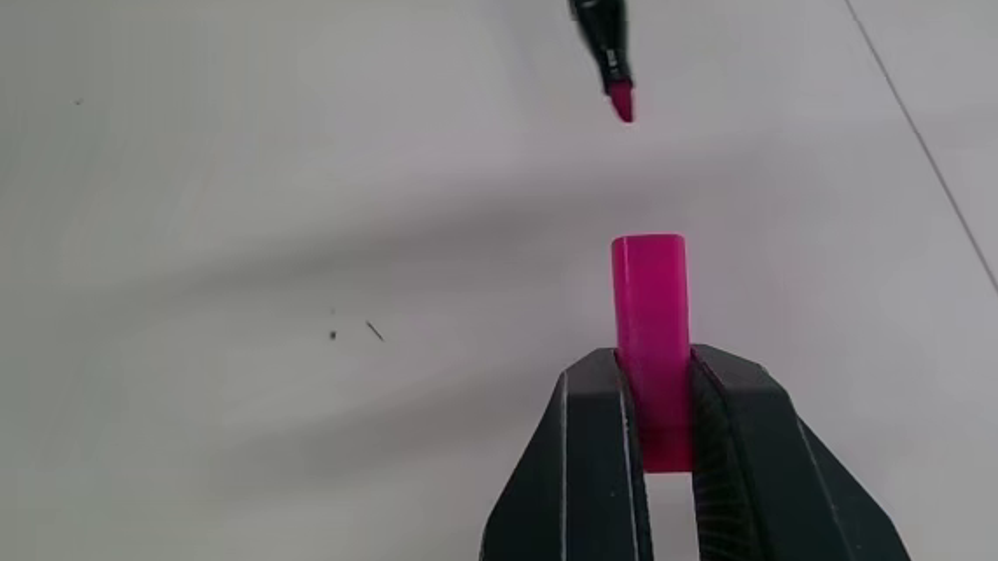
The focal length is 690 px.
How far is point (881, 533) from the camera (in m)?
0.06
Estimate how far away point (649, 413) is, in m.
0.09
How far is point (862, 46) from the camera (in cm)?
24.3
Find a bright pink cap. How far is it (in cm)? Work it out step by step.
Position in the image: (651, 266)
Edges: (647, 234), (661, 470)
Size in the image = sqrt((661 - 647)^2 + (470 - 234)^2) = 236 px
Actual size ≈ 3.2 cm
Distance = focal length * actual size / size in the image = 690 * 3.2 / 236 = 9.4 cm
